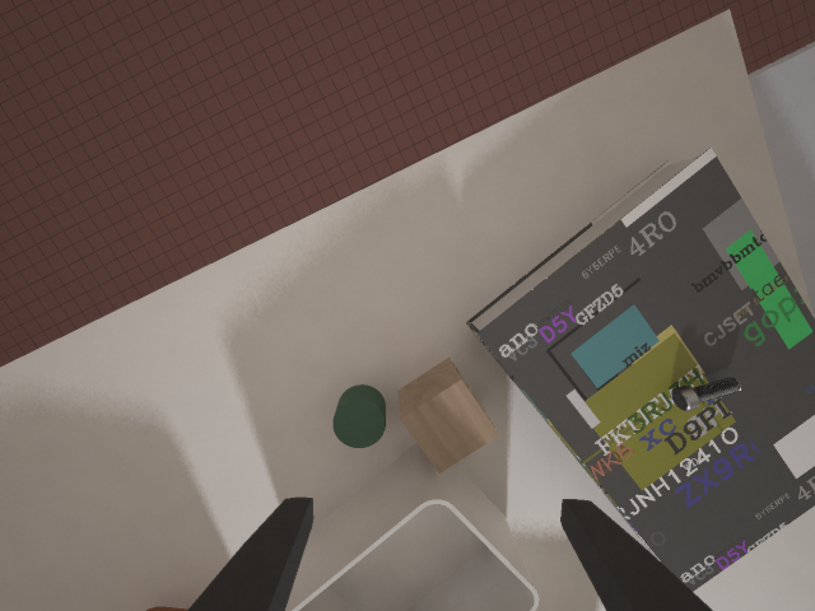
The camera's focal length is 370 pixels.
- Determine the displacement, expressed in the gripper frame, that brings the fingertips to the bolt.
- Right: 0.145 m, then up: 0.003 m, then forward: 0.081 m.
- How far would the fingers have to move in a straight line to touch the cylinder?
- 0.094 m.
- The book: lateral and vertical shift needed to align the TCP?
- Right: 0.123 m, then up: 0.030 m.
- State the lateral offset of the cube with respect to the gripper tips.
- Right: 0.010 m.
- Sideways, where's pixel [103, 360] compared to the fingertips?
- Left: 0.181 m.
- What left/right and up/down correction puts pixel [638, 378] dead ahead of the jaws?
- Right: 0.115 m, then up: 0.008 m.
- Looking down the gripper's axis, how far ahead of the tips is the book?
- 0.089 m.
